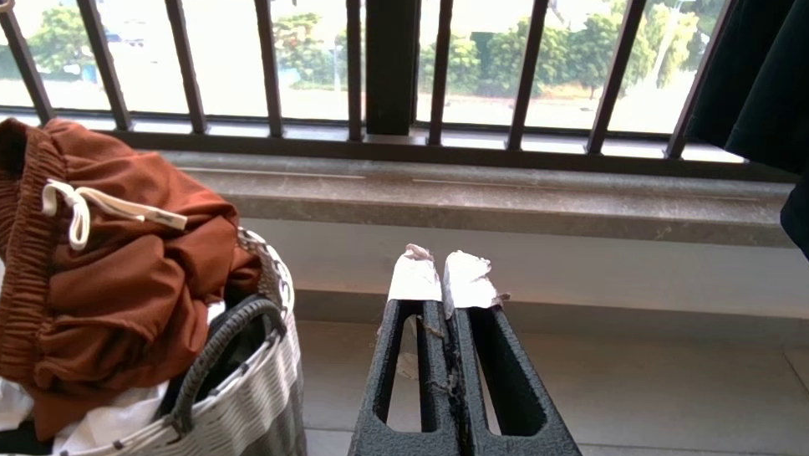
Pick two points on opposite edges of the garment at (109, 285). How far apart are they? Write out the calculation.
Physical span ≈ 27.5 cm
Opposite edges: (29, 127), (158, 383)
Apparent span = √((158 - 29)² + (383 - 127)²) = 287 px
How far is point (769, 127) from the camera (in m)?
0.378
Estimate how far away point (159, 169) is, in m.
0.591
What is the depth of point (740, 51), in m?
0.423
